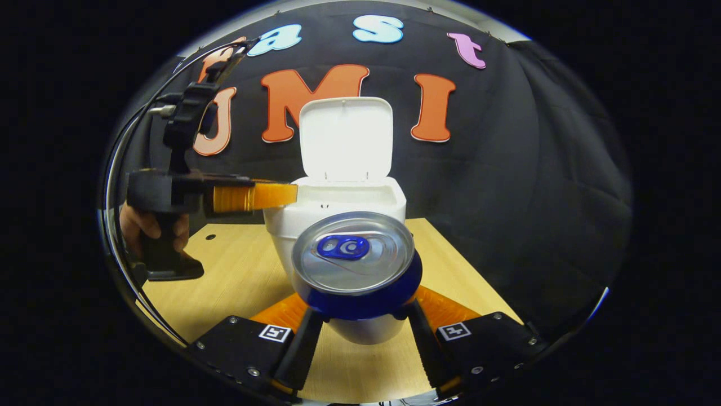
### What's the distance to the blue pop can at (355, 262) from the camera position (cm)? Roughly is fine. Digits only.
8

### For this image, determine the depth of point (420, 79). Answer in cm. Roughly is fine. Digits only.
42

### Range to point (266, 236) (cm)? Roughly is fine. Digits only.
63

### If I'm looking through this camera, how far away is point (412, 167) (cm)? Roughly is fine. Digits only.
61

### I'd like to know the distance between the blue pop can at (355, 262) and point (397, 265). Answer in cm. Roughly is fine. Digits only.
2

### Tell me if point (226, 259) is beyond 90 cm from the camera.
No.

